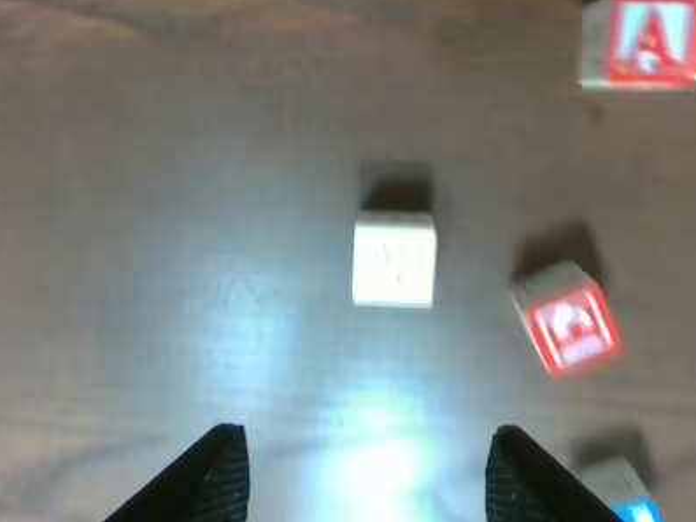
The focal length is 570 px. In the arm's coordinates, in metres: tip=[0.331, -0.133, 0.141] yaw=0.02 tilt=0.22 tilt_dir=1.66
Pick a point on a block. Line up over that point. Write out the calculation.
Block: pixel (395, 235)
Where the gripper would land: (364, 263)
Gap right in the picture ~ 0.011 m
Gap up in the picture ~ 0.012 m
Picture right, in the arm's axes = (cos(yaw), sin(yaw)) = (cos(0.02), sin(0.02)) = (1.000, 0.020)
Picture up, in the arm's axes = (-sin(yaw), cos(yaw)) = (-0.020, 1.000)
Move = gap right * picture right + gap up * picture up = 0.011 * (1.000, 0.020) + 0.012 * (-0.020, 1.000) = (0.011, 0.012) m
Target = tip + move = (0.331, -0.133) + (0.011, 0.012) = (0.342, -0.121) m
Length of the move = sqrt(0.011**2 + 0.012**2) = 0.016 m
Lined up already (within 0.02 m)? 0.016 < 0.02, so yes
